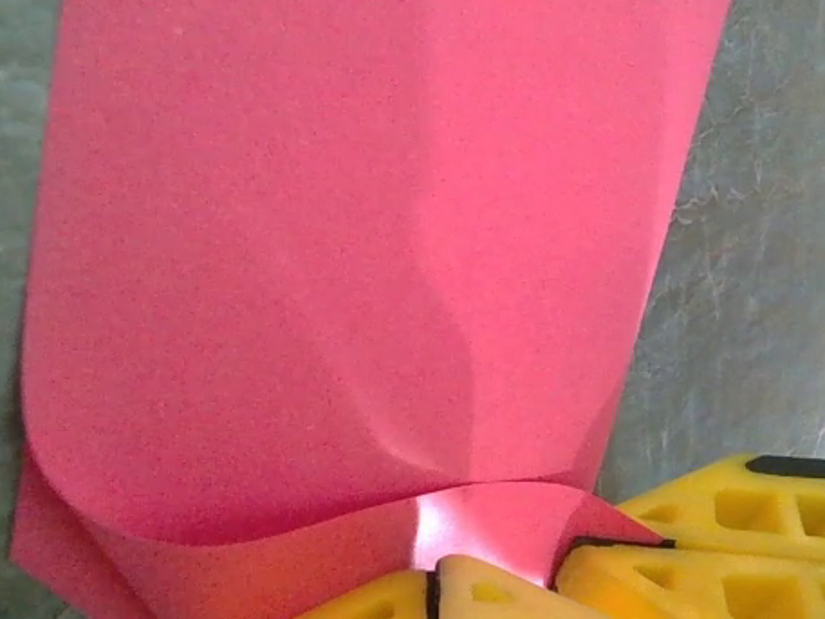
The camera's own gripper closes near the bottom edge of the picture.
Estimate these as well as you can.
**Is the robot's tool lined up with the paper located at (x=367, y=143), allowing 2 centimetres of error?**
No.

